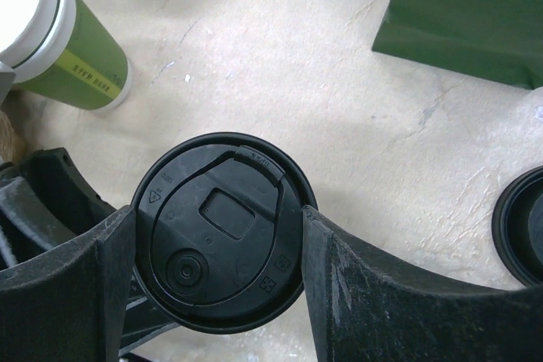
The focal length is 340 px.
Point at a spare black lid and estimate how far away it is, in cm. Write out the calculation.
Position in the image: (522, 221)
Endpoints: (519, 176), (519, 280)
Apparent size = 280 - 176 = 104 px
Physical size ≈ 6.6 cm
Distance from the camera = focal length × physical size / apparent size = 340 × 6.6 / 104 = 21.6 cm
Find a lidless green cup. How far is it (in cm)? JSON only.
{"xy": [82, 60], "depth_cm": 22.8}
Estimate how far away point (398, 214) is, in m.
0.239
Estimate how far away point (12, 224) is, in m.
0.141
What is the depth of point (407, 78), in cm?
24.9
